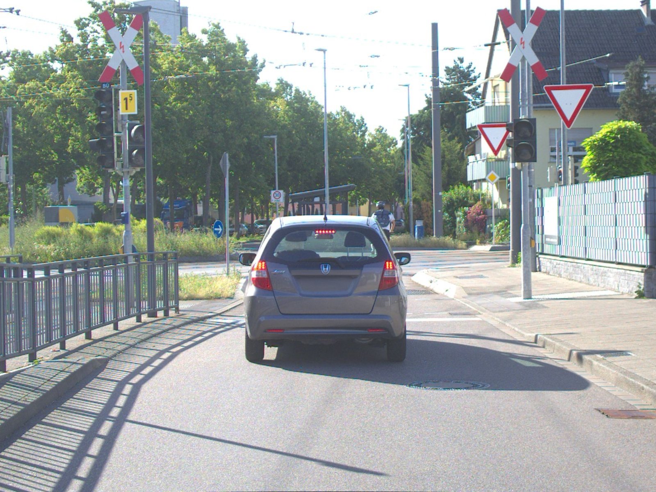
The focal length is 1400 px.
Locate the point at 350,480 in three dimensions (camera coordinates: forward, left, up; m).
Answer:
(8.23, -0.13, -1.37)

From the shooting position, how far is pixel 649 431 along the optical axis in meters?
10.2

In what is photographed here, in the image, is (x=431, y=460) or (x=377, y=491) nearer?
(x=377, y=491)

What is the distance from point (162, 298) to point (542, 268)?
1315 centimetres

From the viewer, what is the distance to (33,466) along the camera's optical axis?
8.60 meters

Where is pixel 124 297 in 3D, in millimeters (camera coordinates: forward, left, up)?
(18081, 2617, -662)

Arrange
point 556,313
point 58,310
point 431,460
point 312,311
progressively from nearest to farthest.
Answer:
point 431,460, point 312,311, point 58,310, point 556,313

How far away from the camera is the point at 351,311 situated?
13.7 metres

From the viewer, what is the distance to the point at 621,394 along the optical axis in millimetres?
12367

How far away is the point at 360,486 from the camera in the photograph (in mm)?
8083

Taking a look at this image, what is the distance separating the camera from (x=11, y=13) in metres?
27.7

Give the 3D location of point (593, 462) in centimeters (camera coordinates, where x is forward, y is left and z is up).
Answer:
(884, -167, -135)

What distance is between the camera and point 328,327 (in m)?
13.7

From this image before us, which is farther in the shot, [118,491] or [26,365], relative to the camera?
[26,365]

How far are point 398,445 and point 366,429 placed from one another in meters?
0.69

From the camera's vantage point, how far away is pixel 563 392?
1246cm

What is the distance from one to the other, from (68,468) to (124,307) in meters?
9.48

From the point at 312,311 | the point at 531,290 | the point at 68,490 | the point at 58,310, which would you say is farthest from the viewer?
the point at 531,290

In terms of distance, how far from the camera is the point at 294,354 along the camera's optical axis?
13710 millimetres

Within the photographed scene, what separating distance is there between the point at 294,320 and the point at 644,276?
10672mm

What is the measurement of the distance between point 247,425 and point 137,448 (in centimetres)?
116

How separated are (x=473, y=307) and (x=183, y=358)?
9239 mm

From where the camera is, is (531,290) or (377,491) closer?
(377,491)
